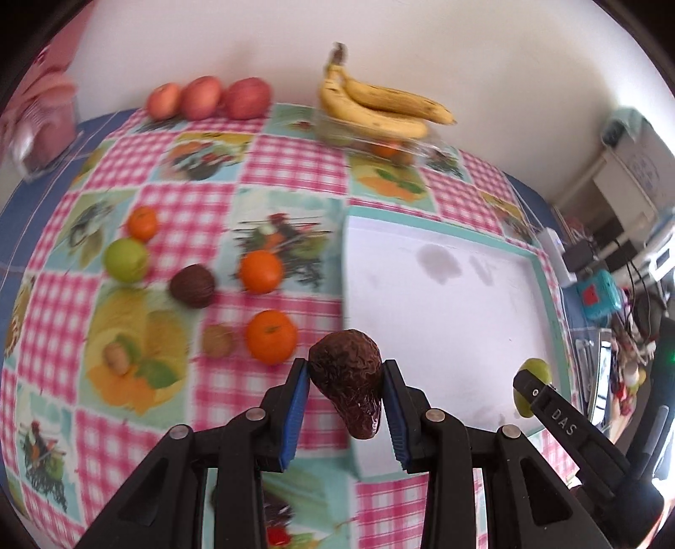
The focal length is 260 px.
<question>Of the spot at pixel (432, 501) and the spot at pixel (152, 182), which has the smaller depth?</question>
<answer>the spot at pixel (432, 501)</answer>
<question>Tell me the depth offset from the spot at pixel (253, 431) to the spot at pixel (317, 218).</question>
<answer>189 millimeters</answer>
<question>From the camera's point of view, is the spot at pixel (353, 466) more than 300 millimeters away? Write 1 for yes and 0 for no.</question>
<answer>0</answer>
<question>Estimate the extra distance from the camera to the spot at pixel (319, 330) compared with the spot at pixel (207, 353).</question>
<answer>48 millimeters</answer>
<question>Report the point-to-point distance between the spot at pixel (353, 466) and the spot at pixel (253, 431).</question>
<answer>115 millimeters</answer>
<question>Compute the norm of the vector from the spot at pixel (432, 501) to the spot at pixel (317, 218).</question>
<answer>251 millimeters</answer>
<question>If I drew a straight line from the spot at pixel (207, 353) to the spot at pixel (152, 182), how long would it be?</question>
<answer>224 millimeters</answer>
